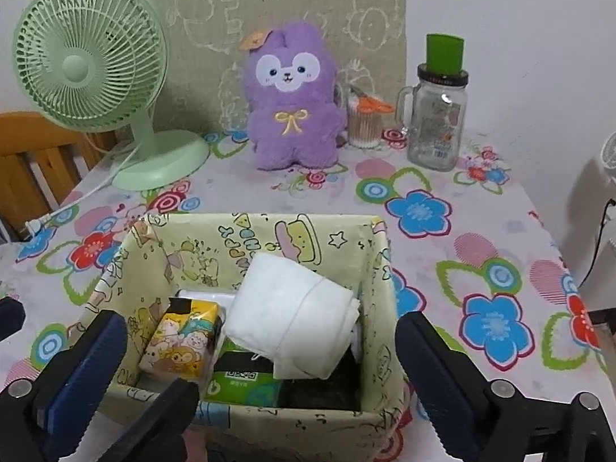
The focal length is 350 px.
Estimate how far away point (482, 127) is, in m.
0.522
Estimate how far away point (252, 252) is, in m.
0.276
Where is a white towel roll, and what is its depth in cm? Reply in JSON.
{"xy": [289, 314], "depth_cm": 22.4}
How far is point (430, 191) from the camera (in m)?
0.414
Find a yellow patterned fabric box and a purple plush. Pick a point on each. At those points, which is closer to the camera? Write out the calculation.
Yellow patterned fabric box: at (170, 253), depth: about 29.4 cm
Purple plush: at (296, 121), depth: about 45.4 cm
Compare the depths: 29.4 < 45.4
Answer: yellow patterned fabric box
